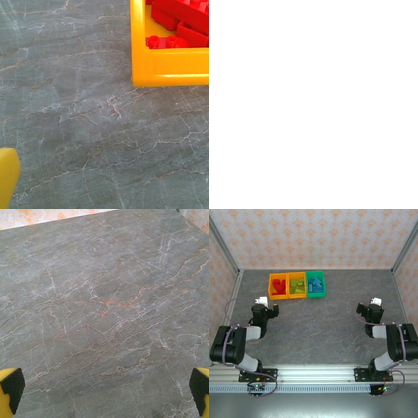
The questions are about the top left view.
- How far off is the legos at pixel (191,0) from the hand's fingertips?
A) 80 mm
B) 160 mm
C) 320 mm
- B) 160 mm
